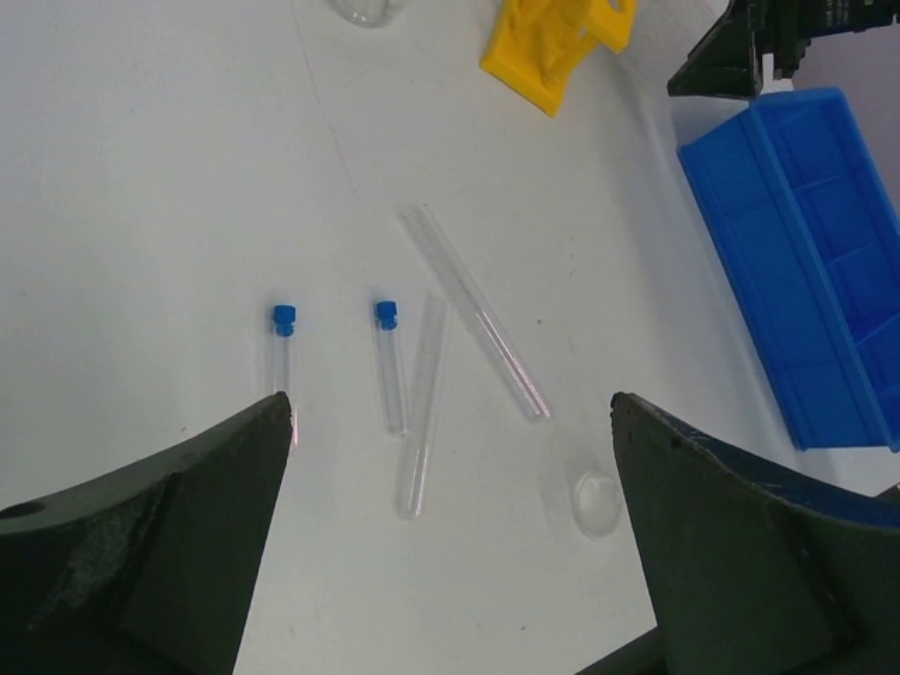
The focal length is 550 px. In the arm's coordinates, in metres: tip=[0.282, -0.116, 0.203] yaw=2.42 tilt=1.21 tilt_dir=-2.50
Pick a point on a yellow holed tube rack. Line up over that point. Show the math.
Yellow holed tube rack: at (542, 38)
Where the gripper would land: (293, 456)
Error right in the image ≈ 0.171 m
Error up in the image ≈ 0.343 m
Image right, in the arm's axes = (cos(yaw), sin(yaw)) = (cos(2.42), sin(2.42)) = (-0.751, 0.661)
Image up, in the arm's axes = (-sin(yaw), cos(yaw)) = (-0.661, -0.751)
Move = error right × image right + error up × image up = 0.171 × (-0.751, 0.661) + 0.343 × (-0.661, -0.751) = (-0.355, -0.145) m
Goal = tip + move = (0.282, -0.116) + (-0.355, -0.145) = (-0.073, -0.261) m
Length of the move = √((-0.355)² + (-0.145)²) = 0.383 m
Lined up to begin with (within 0.02 m)? 0.383 ≥ 0.02, so no
